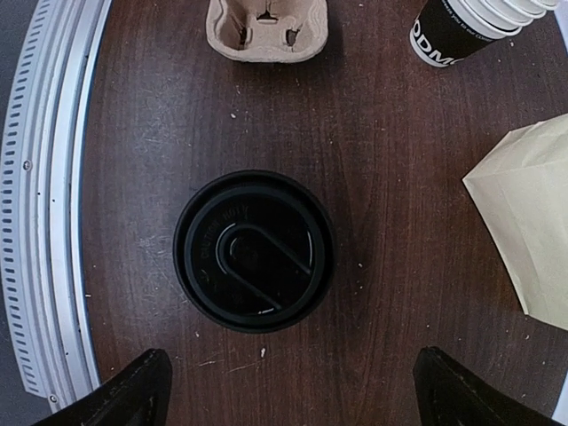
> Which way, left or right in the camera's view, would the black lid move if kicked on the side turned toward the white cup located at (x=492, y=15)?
left
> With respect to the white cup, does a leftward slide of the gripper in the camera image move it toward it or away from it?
away from it
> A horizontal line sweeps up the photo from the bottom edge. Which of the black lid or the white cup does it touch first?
the black lid
